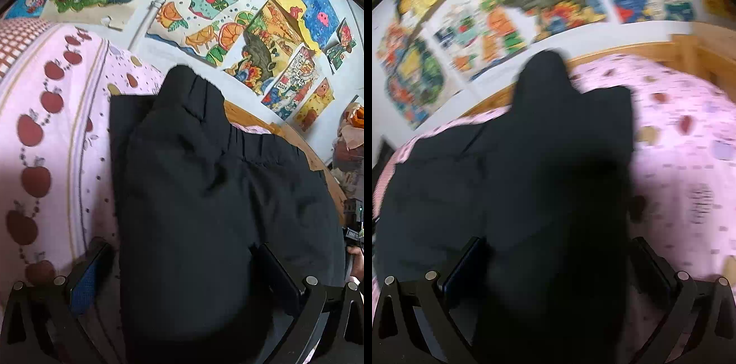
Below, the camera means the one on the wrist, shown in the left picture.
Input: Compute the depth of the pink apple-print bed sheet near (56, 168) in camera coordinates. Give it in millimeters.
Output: Roughly 70 millimeters from the viewpoint.
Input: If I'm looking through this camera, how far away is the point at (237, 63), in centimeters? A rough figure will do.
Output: That's 48 centimeters.
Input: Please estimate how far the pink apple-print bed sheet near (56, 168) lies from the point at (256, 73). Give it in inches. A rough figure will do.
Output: My estimate is 28 inches.
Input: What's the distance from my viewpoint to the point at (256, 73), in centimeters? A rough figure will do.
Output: Approximately 52 centimeters.
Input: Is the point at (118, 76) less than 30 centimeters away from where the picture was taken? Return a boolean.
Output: True
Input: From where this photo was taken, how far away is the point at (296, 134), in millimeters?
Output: It's about 692 millimeters away.
